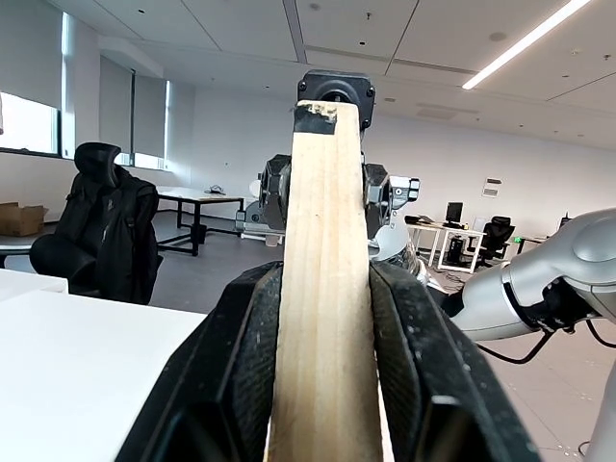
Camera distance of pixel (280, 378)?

7.5 centimetres.

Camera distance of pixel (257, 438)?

6.1 centimetres.

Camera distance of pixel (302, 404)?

7.3 centimetres.

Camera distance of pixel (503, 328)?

30.3 centimetres.

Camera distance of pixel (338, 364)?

7.8 centimetres.

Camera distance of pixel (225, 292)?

7.0 centimetres.

